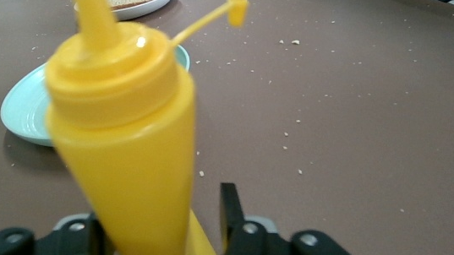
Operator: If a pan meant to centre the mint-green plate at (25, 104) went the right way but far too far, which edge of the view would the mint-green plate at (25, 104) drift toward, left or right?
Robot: right
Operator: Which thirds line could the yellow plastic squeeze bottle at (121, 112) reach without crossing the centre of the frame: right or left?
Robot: left
